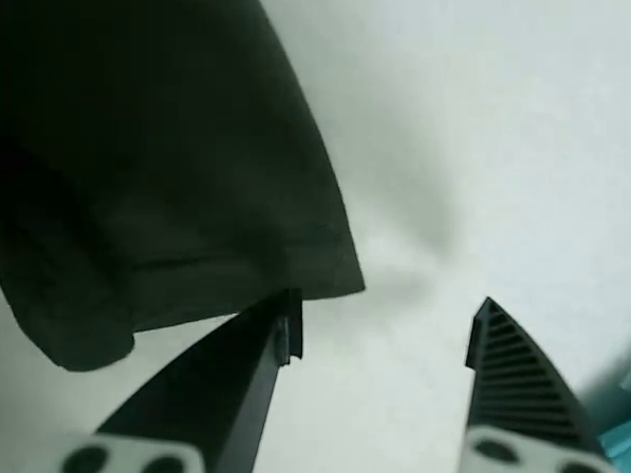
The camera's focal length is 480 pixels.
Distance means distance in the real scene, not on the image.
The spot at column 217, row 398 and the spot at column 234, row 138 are 6.2 cm apart.
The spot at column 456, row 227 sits 12.7 cm from the camera.
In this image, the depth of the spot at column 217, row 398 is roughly 9.1 cm.
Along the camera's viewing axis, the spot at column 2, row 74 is 11.6 cm out.
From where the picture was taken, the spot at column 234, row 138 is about 11.9 cm away.
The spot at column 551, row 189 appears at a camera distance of 12.0 cm.
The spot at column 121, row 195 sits 13.0 cm from the camera.
